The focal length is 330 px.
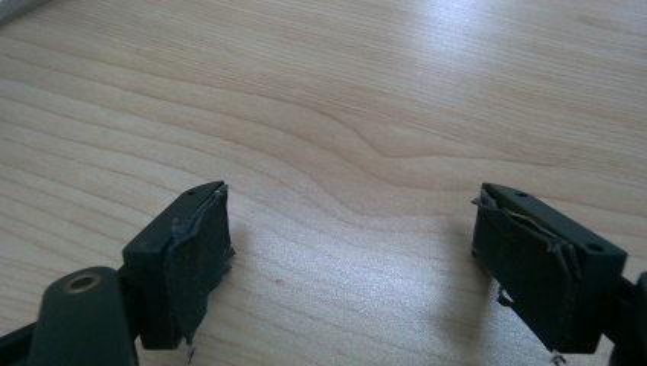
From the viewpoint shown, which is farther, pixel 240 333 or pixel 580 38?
pixel 580 38

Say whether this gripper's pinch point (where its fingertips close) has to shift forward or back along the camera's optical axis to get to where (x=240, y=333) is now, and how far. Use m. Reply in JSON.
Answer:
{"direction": "back", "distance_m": 0.017}

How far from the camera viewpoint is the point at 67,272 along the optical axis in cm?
10.2

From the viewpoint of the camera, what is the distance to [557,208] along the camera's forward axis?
4.52 inches

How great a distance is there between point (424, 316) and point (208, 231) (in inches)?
2.64

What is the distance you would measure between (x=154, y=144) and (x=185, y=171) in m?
0.018

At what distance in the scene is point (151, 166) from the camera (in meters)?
0.121

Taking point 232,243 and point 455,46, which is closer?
point 232,243

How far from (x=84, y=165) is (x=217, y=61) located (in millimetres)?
67

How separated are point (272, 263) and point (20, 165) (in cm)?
10.1

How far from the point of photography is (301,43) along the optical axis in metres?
0.152

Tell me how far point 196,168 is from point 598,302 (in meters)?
0.117

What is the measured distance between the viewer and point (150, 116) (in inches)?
5.18

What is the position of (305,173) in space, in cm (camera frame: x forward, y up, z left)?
(12.0, 0.3, 0.6)

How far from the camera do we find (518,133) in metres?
0.129

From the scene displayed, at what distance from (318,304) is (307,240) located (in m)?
0.020

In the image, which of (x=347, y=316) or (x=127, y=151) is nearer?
(x=347, y=316)

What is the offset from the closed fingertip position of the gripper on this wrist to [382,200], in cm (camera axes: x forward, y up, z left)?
(0.3, 0.0, -1.2)

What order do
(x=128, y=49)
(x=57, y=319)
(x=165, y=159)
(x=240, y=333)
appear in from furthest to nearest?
(x=128, y=49), (x=165, y=159), (x=240, y=333), (x=57, y=319)

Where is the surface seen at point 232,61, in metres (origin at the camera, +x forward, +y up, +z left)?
(0.146, 0.053, 0.040)

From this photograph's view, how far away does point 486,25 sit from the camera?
159 mm

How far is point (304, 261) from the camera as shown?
10.5cm

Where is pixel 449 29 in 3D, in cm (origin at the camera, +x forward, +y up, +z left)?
(15.7, 7.3, -6.0)

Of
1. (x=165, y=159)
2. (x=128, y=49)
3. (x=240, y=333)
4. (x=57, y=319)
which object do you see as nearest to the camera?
(x=57, y=319)

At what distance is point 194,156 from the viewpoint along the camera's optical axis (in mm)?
123

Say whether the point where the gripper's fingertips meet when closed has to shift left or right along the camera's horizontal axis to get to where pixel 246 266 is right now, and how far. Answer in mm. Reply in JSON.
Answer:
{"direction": "left", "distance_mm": 33}

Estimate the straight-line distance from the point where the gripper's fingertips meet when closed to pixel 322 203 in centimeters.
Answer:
0.9
